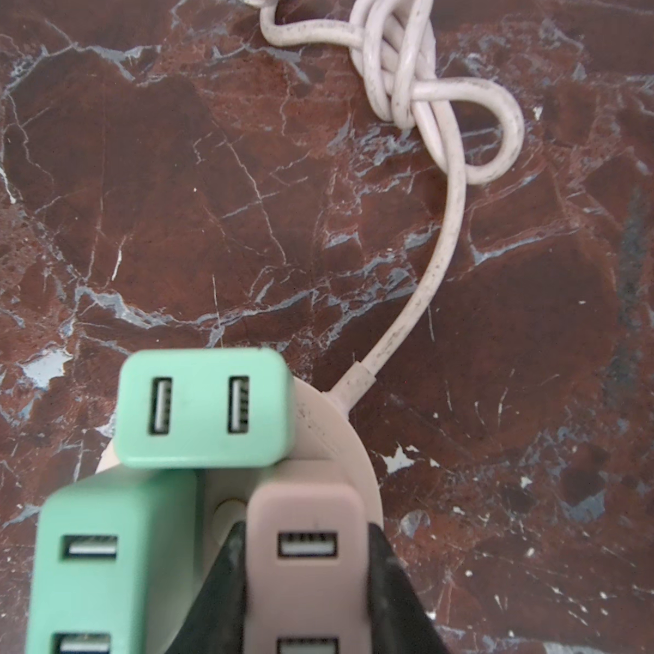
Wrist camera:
From end to end, how long is the plug at pixel (204,410)?
Answer:
4.1 cm
Say the depth of the plug at pixel (204,410).
Answer:
8.5 cm
